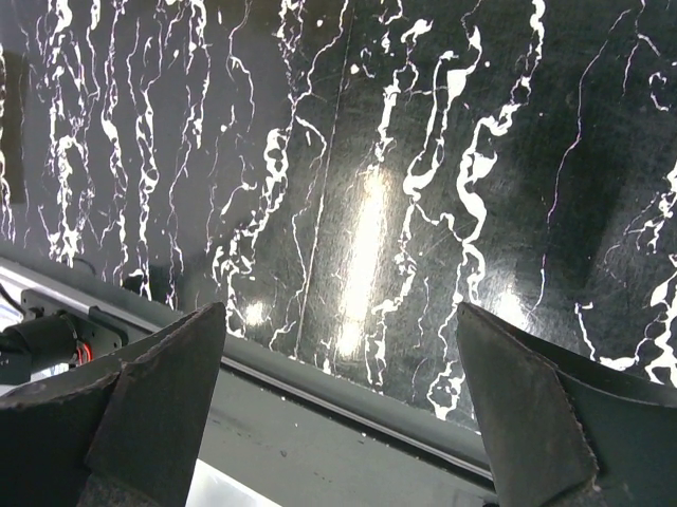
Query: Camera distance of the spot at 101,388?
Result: Around 7.5cm.
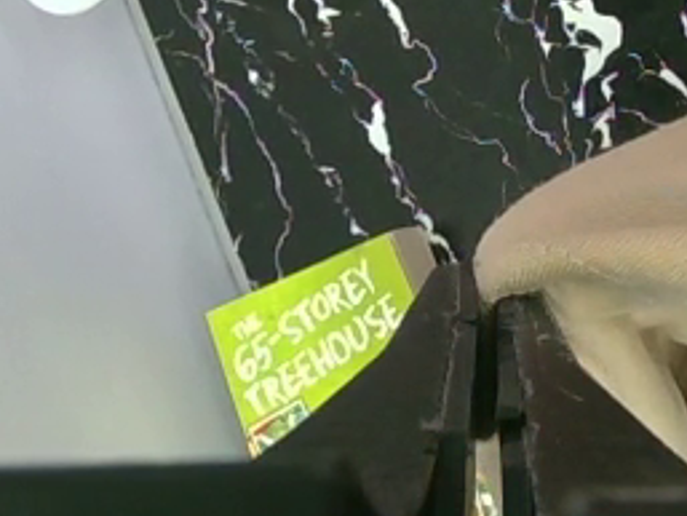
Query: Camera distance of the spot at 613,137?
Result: Around 47.6cm.
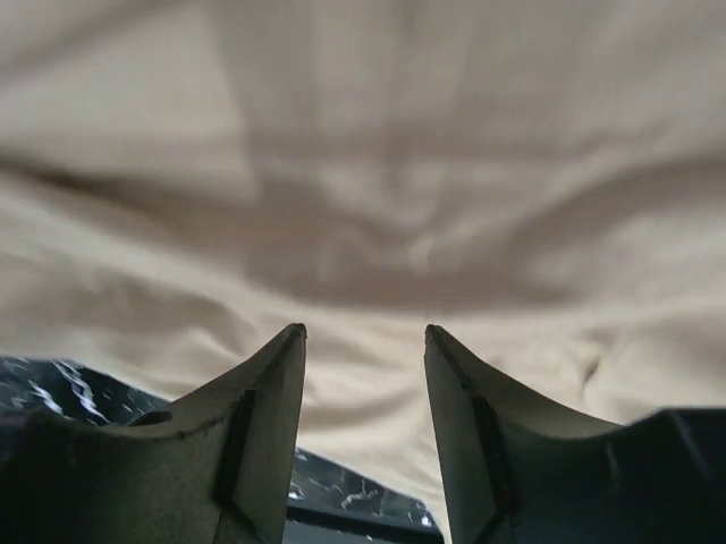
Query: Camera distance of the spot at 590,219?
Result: Around 15.0cm.
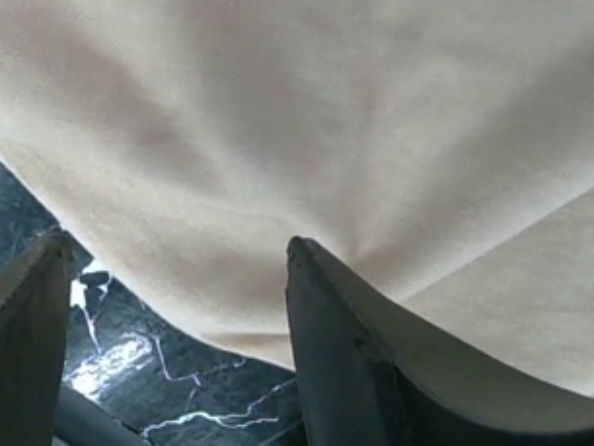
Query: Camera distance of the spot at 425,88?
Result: Around 17.5cm.
